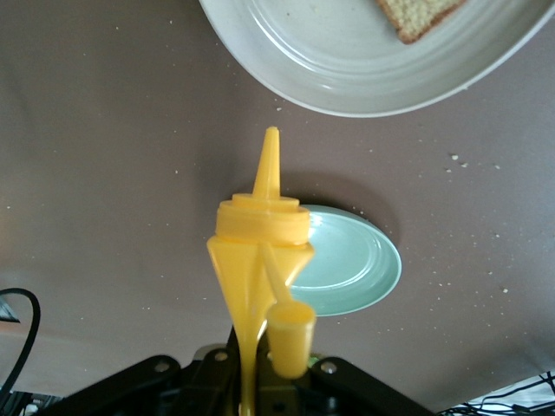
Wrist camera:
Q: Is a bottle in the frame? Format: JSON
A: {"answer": true}
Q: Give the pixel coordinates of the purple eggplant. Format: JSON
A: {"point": null}
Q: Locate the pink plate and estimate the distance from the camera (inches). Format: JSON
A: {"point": null, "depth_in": null}
